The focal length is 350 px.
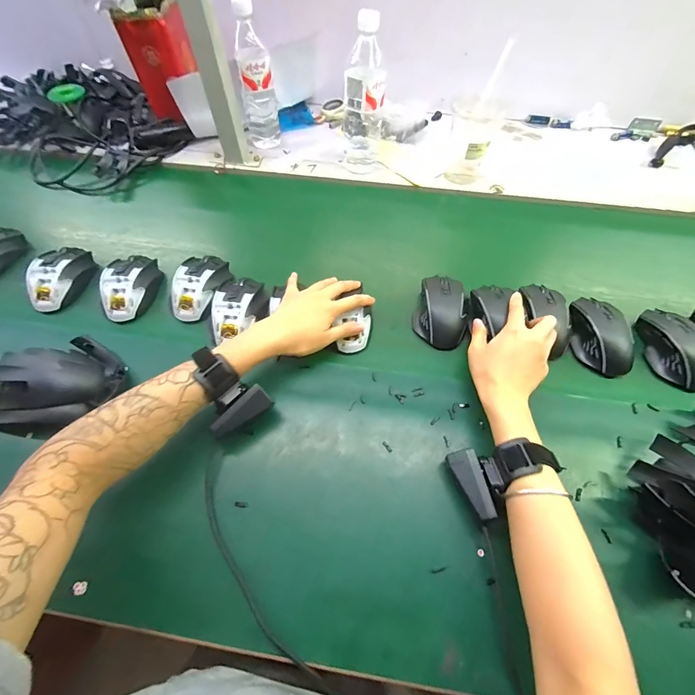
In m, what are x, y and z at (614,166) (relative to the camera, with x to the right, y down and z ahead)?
(0.533, -0.361, 0.702)

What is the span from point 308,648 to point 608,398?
433mm

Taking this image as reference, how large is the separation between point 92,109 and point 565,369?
0.962 metres

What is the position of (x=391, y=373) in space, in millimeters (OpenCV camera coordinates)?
(58, 34, 457)

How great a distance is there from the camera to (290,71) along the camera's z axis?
740 mm

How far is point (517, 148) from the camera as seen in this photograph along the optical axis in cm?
73.4

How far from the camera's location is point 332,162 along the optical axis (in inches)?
27.41

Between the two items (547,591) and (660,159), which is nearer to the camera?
(547,591)

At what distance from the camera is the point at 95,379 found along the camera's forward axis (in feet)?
1.428

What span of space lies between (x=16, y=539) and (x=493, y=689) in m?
0.384

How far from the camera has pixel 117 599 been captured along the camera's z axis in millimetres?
329

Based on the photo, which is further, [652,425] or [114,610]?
[652,425]

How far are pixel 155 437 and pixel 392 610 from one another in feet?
0.913

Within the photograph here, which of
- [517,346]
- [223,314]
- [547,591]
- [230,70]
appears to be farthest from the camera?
[230,70]

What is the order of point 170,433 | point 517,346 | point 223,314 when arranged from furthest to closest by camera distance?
point 223,314 > point 517,346 > point 170,433

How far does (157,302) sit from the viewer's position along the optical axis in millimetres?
517

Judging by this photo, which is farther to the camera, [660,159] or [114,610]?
[660,159]

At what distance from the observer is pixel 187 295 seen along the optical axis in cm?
48.7

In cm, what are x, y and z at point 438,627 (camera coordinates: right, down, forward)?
(8.4, 25.7, 32.2)

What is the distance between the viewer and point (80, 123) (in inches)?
26.78

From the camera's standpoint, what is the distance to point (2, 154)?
2.461ft

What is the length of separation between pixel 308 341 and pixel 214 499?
199 millimetres

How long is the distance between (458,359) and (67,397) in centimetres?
48.8
